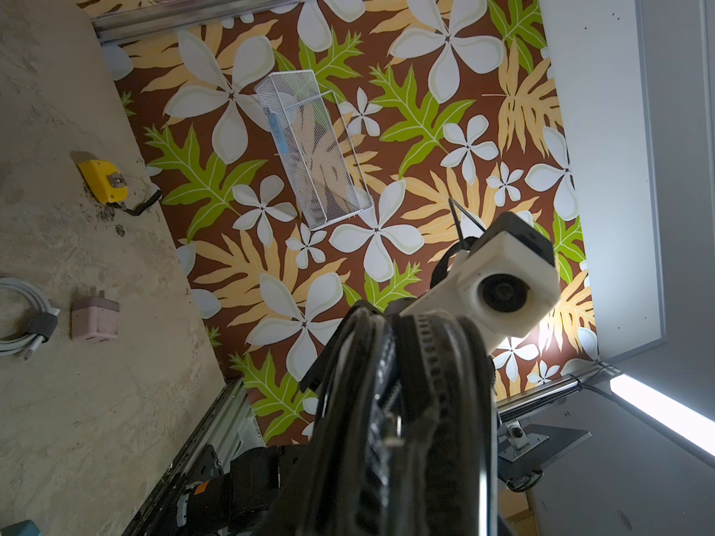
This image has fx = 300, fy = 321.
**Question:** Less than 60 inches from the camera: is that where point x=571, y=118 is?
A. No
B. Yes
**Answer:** B

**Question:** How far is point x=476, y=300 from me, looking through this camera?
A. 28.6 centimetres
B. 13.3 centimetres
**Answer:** B

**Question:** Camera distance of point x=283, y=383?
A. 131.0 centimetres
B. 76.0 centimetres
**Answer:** B

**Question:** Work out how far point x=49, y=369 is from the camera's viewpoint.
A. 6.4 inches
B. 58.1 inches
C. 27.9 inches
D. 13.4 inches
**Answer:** D

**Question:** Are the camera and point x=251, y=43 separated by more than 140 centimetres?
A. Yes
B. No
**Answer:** B

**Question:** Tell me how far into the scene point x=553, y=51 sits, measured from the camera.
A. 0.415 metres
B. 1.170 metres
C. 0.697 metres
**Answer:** C

